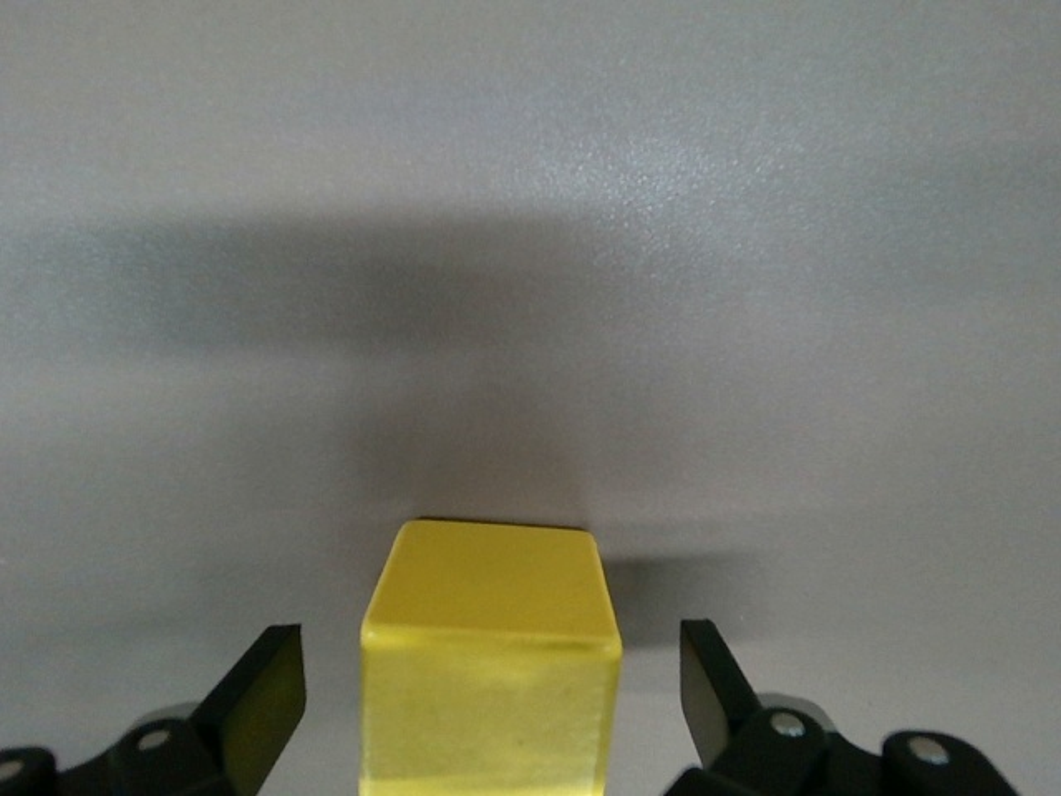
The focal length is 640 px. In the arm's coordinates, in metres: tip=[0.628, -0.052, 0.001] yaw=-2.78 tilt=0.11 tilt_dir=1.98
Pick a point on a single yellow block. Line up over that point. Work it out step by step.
Single yellow block: at (489, 664)
Going straight down, the gripper lands at: (492, 634)
Error right in the image ≈ 0.002 m
Error up in the image ≈ 0.020 m (measured in the arm's xy plane; from this camera angle, the point appears below the landing spot)
Image right, in the arm's axes = (cos(yaw), sin(yaw)) = (cos(-2.78), sin(-2.78)) = (-0.935, -0.354)
Image up, in the arm's axes = (-sin(yaw), cos(yaw)) = (0.354, -0.935)
Move = error right × image right + error up × image up = 0.002 × (-0.935, -0.354) + 0.020 × (0.354, -0.935) = (0.005, -0.019) m
New position = tip + move = (0.628, -0.052) + (0.005, -0.019) = (0.633, -0.071) m
Distance to move = √(0.005² + (-0.019)²) = 0.01965 m
Lined up already (within 0.02 m)? 0.01965 < 0.02, so yes
